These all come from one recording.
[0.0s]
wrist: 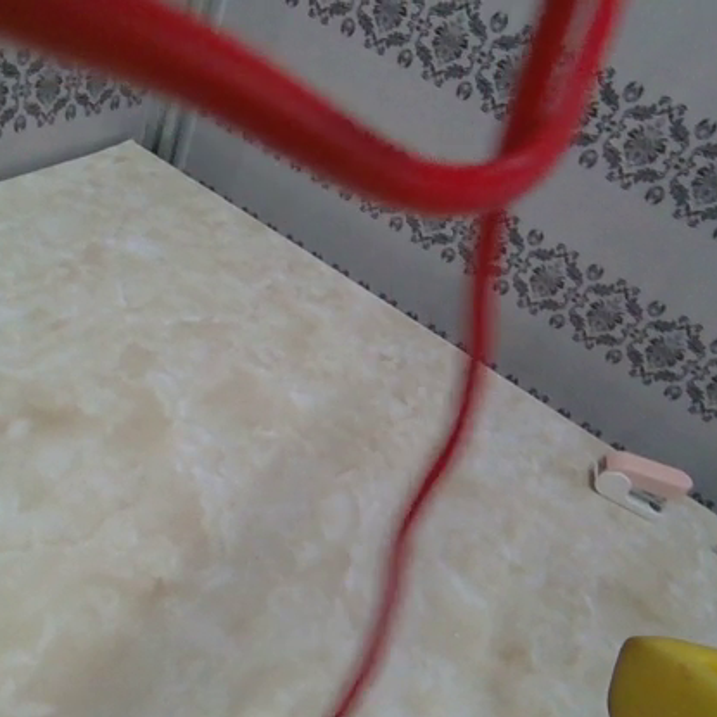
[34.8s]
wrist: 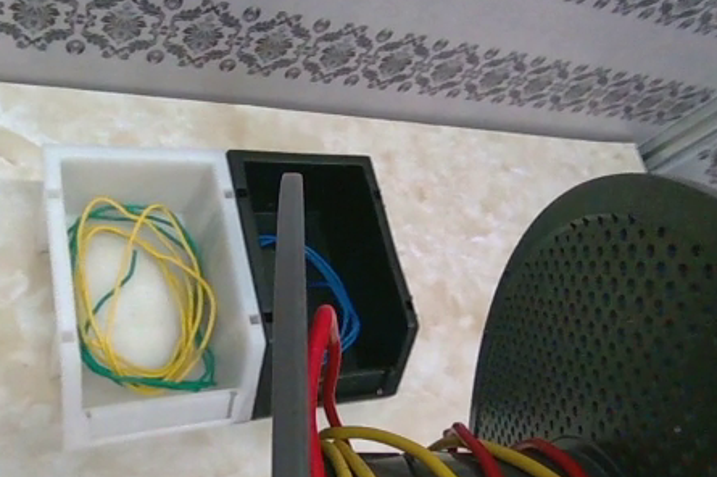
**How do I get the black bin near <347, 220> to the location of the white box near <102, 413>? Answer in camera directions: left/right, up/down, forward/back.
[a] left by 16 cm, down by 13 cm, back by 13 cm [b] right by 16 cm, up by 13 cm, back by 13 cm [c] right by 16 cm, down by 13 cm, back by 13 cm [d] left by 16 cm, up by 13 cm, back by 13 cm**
a

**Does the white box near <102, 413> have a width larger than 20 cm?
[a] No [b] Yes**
a

